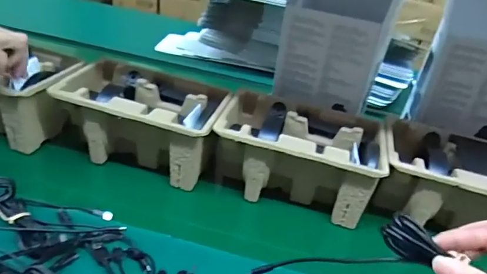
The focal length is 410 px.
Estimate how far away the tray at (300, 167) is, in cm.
58.9
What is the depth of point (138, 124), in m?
0.554
